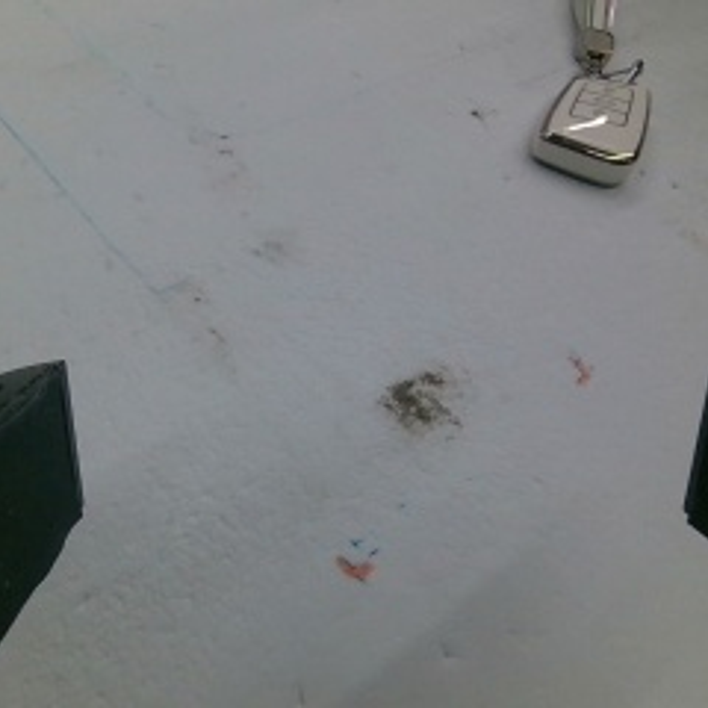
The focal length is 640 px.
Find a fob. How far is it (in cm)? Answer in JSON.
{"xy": [591, 140], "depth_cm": 25.6}
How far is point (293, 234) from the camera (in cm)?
22.7
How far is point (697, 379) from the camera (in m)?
0.207
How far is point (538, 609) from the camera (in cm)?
15.8
